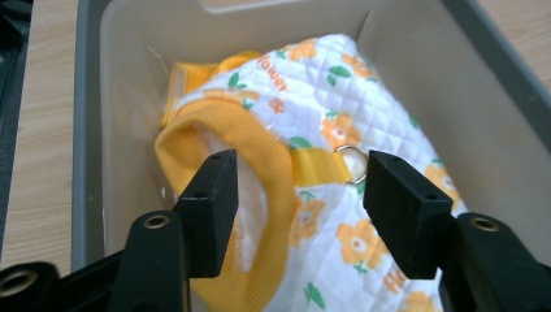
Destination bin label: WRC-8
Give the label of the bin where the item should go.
WRC-8
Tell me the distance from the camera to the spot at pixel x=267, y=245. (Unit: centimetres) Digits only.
13.2
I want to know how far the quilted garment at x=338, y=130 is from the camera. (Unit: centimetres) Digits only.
18.3
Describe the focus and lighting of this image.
Slightly soft focus, adequate indoor light
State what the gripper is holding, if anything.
Nothing clearly held; the jaws are open
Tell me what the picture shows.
An open black gripper is over a greyish bin containing a white, flower-patterned quilted fabric item with yellow ribbed trim and a metal ring on a yellow strap.
